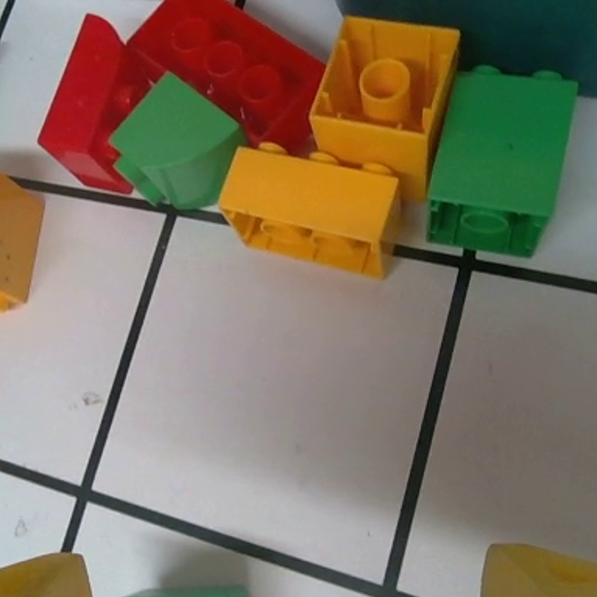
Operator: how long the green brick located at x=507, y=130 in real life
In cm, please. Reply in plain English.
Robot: A ruler laid along the green brick located at x=507, y=130 would read about 4.7 cm.
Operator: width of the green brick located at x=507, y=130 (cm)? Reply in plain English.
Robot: To grasp the green brick located at x=507, y=130, the gripper must open about 3.1 cm.
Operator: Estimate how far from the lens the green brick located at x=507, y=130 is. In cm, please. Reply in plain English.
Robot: Measured from the camera, the green brick located at x=507, y=130 is 16.0 cm away.
